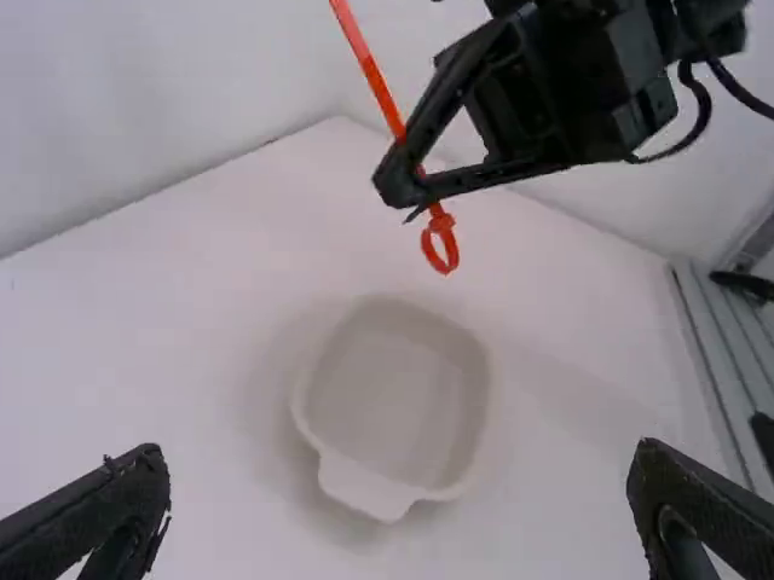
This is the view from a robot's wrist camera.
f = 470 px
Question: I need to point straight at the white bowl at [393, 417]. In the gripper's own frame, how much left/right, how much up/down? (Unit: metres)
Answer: 0.004 to the left, 0.185 down

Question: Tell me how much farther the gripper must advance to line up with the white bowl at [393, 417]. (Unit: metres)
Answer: 0.229

